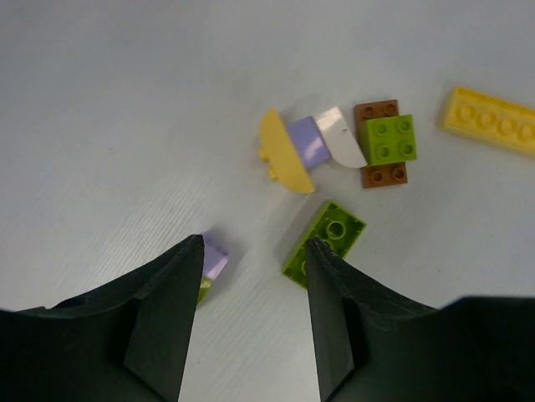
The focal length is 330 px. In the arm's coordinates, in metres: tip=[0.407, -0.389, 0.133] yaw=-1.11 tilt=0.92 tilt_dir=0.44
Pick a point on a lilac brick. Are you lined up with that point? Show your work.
Lilac brick: pixel (213, 257)
Where the gripper would land if it went straight down: (254, 234)
Offset right in the image: about -0.026 m
Offset up in the image: about -0.015 m
Image right, in the arm's axes = (cos(yaw), sin(yaw)) = (cos(-1.11), sin(-1.11)) = (0.445, -0.896)
Image up, in the arm's axes = (-sin(yaw), cos(yaw)) = (0.896, 0.445)
Move = offset right * image right + offset up * image up = -0.026 * (0.445, -0.896) + (-0.015) * (0.896, 0.445) = (-0.025, 0.017) m
Target = tip + move = (0.407, -0.389) + (-0.025, 0.017) = (0.382, -0.372) m
Length of the move = sqrt((-0.025)^2 + 0.017^2) = 0.030 m
Lined up (within 0.02 m)? 0.030 >= 0.02, so no
